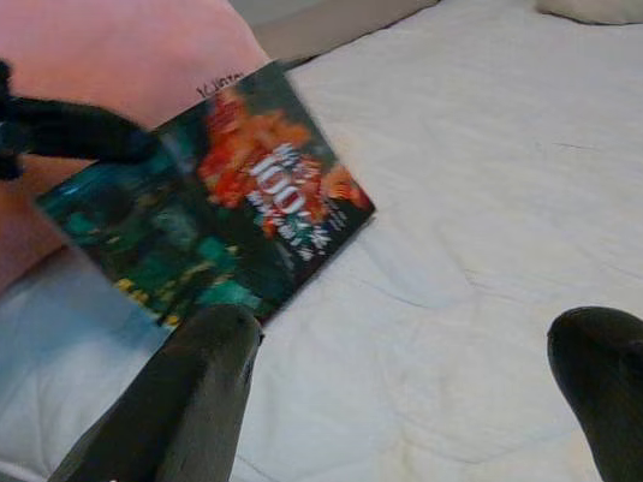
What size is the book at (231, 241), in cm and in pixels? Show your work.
Real span ≈ 14.2 cm
Endpoints: (156, 130), (277, 310)
Apparent span = √((277 − 156)² + (310 − 130)²) = 217 px
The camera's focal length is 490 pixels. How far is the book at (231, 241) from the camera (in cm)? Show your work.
Depth = focal length × real span / apparent span = 490 × 14.2 / 217 = 32.1 cm
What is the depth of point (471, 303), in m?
0.353
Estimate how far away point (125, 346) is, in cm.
33.6
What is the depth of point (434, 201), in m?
0.454
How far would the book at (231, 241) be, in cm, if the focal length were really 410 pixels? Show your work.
Depth = focal length × real span / apparent span = 410 × 14.2 / 217 = 26.8 cm
